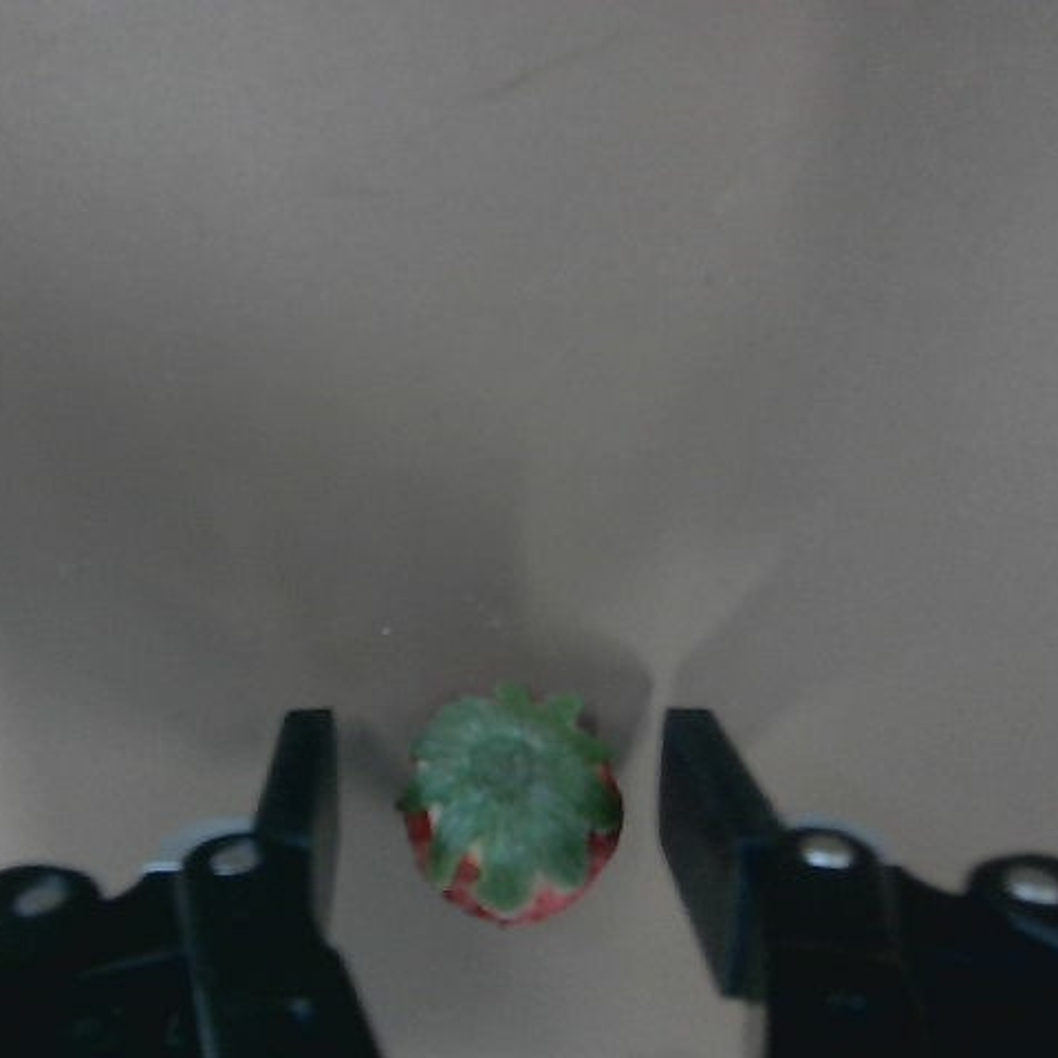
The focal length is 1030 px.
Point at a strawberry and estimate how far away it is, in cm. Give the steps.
Pixel: (512, 805)
Opposite edges: (473, 697), (549, 915)
Apparent span = sqrt((549 - 473)**2 + (915 - 697)**2) = 231 px
Real span ~ 3.1 cm
Depth = focal length * real span / apparent span = 1030 * 3.1 / 231 = 13.8 cm
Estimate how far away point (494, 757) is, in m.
0.139
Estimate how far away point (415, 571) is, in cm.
14.6
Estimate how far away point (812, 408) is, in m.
0.133
